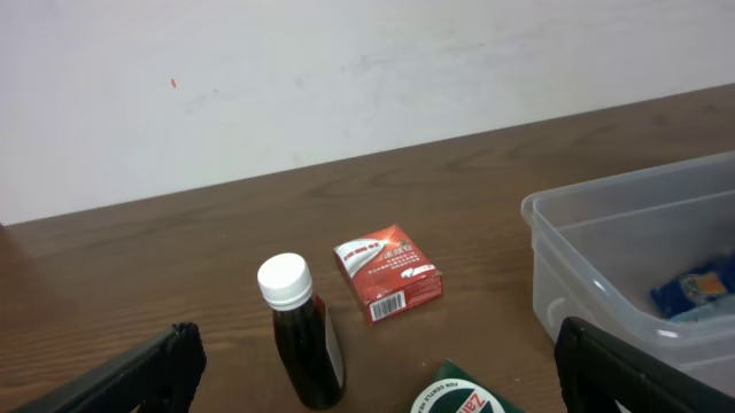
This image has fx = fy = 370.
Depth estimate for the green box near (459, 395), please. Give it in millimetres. Around 226 mm.
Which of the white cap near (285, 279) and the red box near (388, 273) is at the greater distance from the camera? The red box is the more distant one.
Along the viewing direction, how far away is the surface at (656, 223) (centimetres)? Roughly 27.7 cm.
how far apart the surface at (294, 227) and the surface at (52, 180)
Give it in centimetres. Close to 42.5 cm.
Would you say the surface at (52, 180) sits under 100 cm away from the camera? yes
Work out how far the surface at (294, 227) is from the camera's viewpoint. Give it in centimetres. It's 46.4 cm away.
